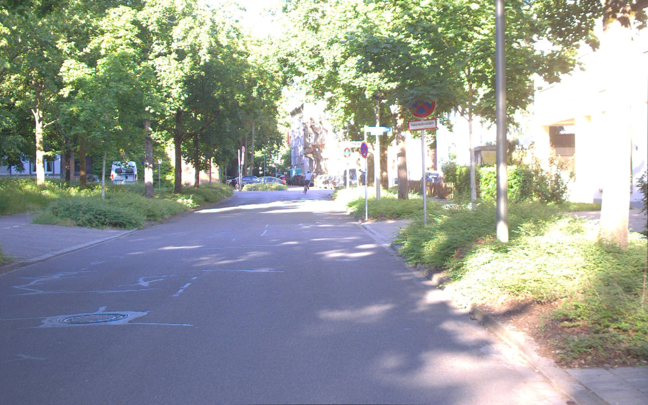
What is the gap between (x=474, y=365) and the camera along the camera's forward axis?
375 inches

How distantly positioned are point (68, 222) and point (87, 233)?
367 cm

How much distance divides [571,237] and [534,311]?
13.2 feet

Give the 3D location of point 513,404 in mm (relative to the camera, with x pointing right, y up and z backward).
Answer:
(1331, -1418, -8021)

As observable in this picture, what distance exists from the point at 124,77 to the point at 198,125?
22.1 meters

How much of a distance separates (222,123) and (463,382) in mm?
56327

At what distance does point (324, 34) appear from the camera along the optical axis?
1598 inches

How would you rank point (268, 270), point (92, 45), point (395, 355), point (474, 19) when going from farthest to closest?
point (92, 45) > point (474, 19) > point (268, 270) > point (395, 355)

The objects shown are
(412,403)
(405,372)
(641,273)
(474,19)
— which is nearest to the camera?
(412,403)

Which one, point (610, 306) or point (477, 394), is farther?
point (610, 306)

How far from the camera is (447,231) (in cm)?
1950

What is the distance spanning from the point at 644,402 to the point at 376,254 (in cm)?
1440

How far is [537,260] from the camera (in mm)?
13459

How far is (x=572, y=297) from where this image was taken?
11579 mm

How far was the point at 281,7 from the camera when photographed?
39888mm

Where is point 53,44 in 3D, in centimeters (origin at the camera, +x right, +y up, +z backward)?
(-1052, 602, -4538)

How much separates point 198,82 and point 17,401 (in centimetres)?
5186

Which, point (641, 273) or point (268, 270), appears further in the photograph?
point (268, 270)

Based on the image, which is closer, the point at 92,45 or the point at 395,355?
the point at 395,355

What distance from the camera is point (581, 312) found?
1058cm

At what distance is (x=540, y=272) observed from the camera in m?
12.9

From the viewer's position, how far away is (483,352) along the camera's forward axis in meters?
10.2

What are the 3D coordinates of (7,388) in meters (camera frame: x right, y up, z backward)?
(-2.34, -1.41, -8.61)
